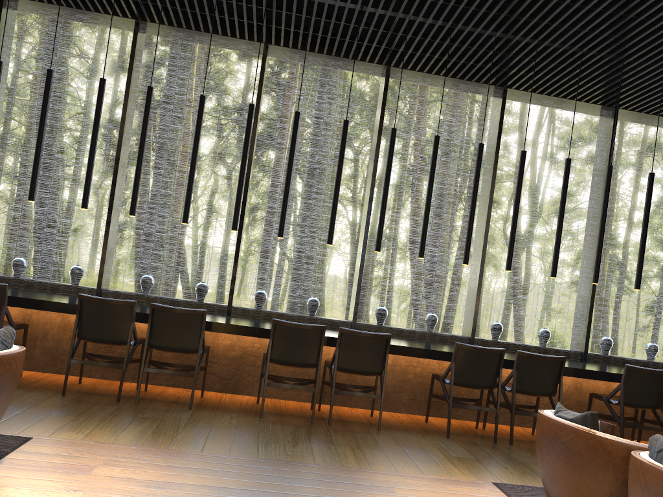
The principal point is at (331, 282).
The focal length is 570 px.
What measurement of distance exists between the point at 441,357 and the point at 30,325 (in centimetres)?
387

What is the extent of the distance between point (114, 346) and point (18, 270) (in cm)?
207

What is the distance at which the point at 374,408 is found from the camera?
18.8 ft

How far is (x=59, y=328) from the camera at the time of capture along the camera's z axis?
5.39 meters

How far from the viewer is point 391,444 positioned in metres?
4.47

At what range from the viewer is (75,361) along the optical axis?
15.2 ft

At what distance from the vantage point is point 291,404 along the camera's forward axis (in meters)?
5.48

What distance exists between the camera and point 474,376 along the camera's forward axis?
16.7 ft

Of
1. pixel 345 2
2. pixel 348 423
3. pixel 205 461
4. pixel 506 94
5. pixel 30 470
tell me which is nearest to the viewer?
pixel 30 470

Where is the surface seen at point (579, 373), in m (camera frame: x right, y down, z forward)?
(2.43, 0.90, 5.62)

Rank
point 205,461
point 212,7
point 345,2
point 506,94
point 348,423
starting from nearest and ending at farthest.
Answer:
1. point 205,461
2. point 348,423
3. point 345,2
4. point 212,7
5. point 506,94

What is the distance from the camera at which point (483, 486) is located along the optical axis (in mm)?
3690

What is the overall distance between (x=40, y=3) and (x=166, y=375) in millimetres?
4543

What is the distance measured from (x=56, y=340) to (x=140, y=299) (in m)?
1.41

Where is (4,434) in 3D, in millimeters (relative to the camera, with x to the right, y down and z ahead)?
(-1956, 912, 3433)

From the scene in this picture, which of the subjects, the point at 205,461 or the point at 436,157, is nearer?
the point at 205,461

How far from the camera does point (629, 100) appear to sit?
7.10m

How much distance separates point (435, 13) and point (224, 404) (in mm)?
4515

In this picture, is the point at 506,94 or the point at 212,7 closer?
the point at 212,7

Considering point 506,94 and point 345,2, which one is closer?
point 345,2

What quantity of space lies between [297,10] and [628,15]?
10.5 ft

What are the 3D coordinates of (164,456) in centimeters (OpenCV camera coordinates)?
(-100, 104, 343)

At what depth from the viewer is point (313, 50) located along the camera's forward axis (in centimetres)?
685
